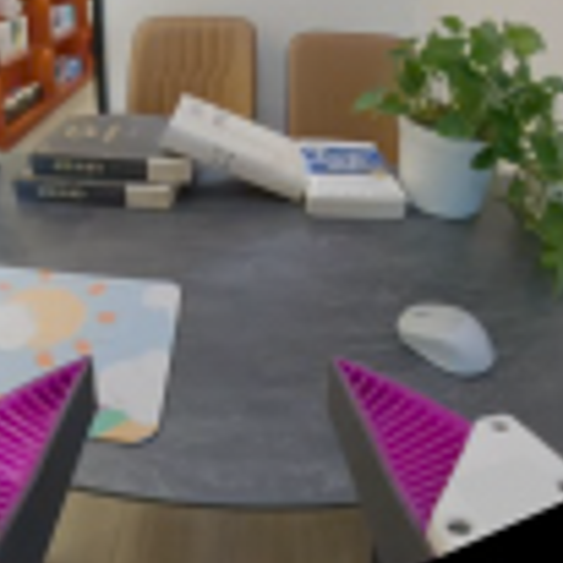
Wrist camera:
the open book at pixel x=270, y=150 depth from viewpoint (centimeters):
69.3
point x=429, y=483 camera range (centimeters):
9.7
the white mouse at pixel x=445, y=341 vs the grey table at pixel x=221, y=308 farther:
grey table
